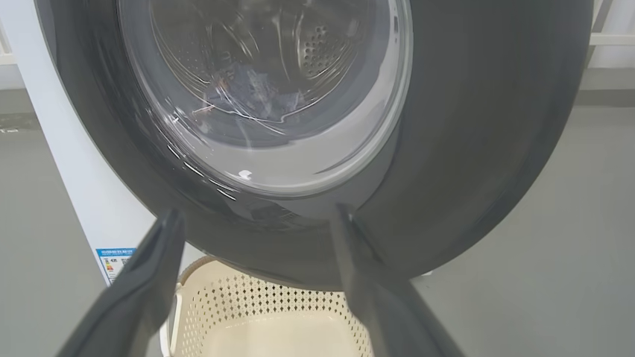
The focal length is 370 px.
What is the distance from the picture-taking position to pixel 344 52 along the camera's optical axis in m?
0.450

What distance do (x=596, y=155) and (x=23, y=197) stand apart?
1531mm

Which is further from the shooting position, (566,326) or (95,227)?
(566,326)

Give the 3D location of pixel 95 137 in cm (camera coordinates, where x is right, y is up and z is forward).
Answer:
(-25.9, 4.7, 39.3)

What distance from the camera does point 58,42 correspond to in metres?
0.334

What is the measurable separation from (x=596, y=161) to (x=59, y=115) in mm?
1271

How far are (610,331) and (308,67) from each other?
2.040 feet

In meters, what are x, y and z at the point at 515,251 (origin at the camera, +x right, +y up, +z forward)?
(0.380, -0.140, 0.764)

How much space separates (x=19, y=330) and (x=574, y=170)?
1289mm

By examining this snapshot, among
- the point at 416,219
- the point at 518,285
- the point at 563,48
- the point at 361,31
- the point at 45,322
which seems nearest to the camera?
the point at 563,48

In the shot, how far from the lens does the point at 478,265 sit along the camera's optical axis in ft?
2.386

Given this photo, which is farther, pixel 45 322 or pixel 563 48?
pixel 45 322

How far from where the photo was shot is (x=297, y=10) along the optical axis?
0.426m

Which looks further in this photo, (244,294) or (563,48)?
(244,294)

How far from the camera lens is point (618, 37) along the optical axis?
1.420 meters

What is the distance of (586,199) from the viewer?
919 mm

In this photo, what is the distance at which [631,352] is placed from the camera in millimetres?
592

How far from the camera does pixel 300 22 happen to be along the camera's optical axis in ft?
1.426

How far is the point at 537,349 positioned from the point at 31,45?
0.795 metres

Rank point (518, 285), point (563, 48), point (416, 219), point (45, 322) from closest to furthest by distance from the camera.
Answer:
1. point (563, 48)
2. point (416, 219)
3. point (45, 322)
4. point (518, 285)

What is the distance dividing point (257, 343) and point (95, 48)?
0.475 metres

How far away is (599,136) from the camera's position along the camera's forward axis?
3.931 feet

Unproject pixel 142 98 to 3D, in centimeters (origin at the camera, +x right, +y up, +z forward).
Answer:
(-20.6, 9.3, 40.2)
